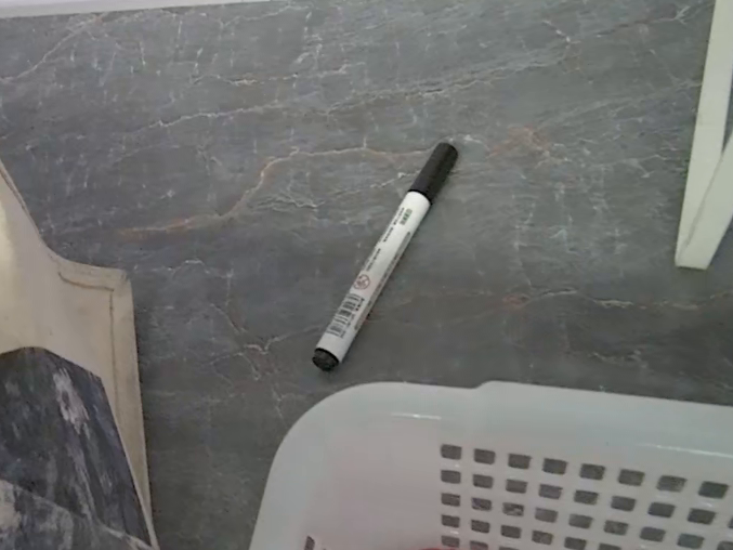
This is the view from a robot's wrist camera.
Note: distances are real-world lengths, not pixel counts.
Kindly provide the distance between point column 446, row 422 and point column 164, row 90. 35.7 cm
Length of the straight line joining point column 555, row 474 and point column 637, row 524? 3.2 cm
Work out which of point column 405, row 4 and point column 377, row 503 is closer to the camera. point column 377, row 503
Is it the case that point column 637, row 524 is closer to the camera than point column 164, row 90? Reply YES or NO. YES
What's the depth to point column 446, row 422? 24.6 cm
Given point column 555, row 474 and point column 643, row 105, return the one farther from the camera. point column 643, row 105
